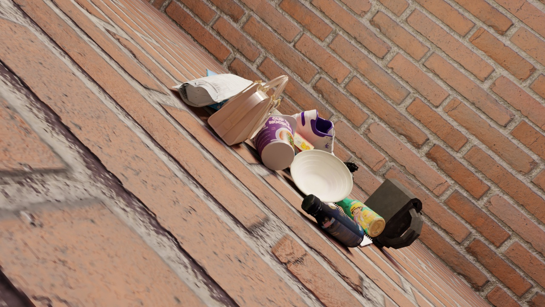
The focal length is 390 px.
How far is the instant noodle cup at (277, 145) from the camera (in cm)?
101.0
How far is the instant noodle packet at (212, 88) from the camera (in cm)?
99.9
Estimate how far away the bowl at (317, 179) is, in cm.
106.5
